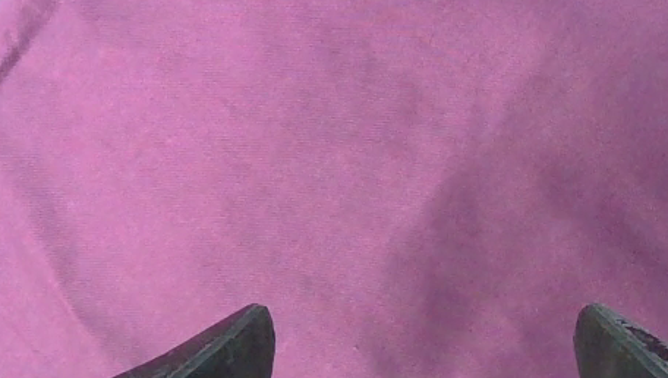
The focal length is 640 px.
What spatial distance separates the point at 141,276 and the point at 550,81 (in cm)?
17.3

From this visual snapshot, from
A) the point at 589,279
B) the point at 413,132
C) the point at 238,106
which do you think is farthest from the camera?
the point at 238,106

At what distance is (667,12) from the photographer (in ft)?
0.677

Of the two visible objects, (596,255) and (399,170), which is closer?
(596,255)

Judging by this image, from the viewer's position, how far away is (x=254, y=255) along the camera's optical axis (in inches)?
9.69

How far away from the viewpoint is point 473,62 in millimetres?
227

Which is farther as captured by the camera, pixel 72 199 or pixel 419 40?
pixel 72 199

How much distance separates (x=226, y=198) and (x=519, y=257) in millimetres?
114

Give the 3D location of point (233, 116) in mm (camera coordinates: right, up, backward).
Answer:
(-37, 27, -256)

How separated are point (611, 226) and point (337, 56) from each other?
0.118 m

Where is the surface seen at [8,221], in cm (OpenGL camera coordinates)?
(-13.4, -1.5, -28.4)

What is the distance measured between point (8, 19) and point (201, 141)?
10.7 centimetres

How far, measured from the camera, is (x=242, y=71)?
257 millimetres

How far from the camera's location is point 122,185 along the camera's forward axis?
10.57 inches

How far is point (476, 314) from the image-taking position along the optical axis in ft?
0.708

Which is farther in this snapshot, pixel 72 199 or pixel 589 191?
pixel 72 199

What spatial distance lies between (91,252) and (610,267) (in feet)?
0.660

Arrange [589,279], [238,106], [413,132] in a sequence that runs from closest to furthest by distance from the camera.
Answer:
1. [589,279]
2. [413,132]
3. [238,106]

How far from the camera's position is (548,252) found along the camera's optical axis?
0.210 m

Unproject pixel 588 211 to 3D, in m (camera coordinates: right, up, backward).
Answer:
(0.087, -0.008, -0.207)

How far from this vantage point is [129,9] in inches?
10.88

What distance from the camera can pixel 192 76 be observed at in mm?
263

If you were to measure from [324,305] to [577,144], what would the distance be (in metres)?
0.108
